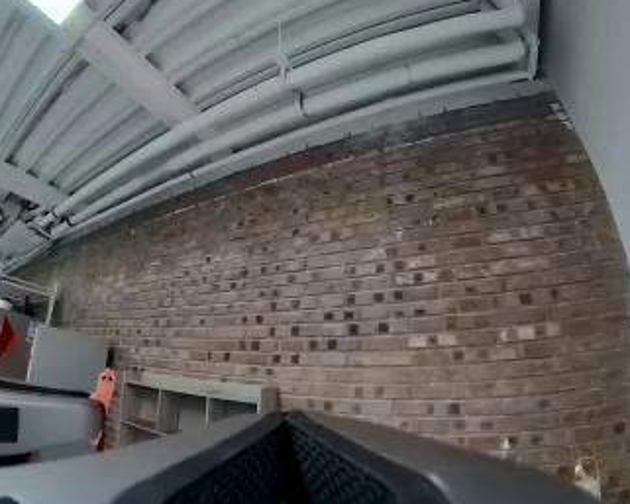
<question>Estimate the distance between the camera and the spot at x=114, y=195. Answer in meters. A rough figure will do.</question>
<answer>1.9 meters</answer>
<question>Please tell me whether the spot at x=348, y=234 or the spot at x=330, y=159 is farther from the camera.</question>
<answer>the spot at x=330, y=159</answer>
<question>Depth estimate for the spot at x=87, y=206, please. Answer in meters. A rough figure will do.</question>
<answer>2.0 meters</answer>
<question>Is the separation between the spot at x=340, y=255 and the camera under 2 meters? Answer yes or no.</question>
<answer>yes</answer>
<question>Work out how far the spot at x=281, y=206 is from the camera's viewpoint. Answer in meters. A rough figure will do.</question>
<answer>1.5 meters</answer>
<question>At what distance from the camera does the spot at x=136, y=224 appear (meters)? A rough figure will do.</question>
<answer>2.1 meters</answer>
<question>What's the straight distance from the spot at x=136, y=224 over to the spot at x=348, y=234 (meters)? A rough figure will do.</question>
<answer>1.7 meters</answer>
